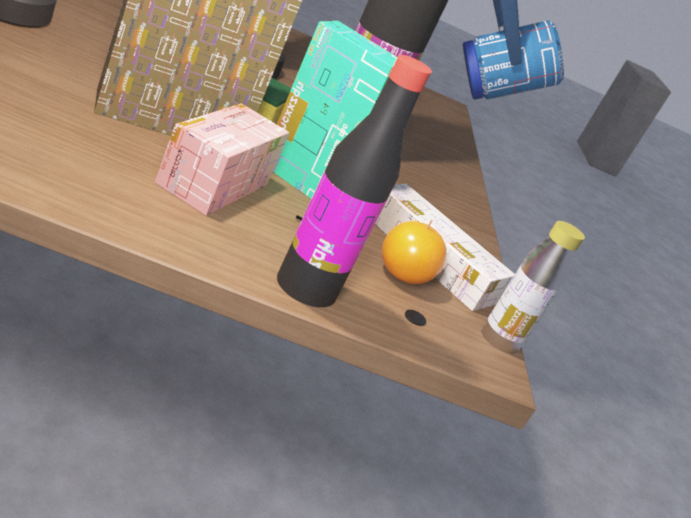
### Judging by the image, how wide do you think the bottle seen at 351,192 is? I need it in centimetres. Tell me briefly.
Close to 5.7 cm.

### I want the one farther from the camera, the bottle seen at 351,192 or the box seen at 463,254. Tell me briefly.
the box

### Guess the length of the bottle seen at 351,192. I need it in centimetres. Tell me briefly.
close to 23.5 cm

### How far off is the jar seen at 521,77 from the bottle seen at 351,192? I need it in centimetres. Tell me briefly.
Roughly 52.1 cm in a straight line.

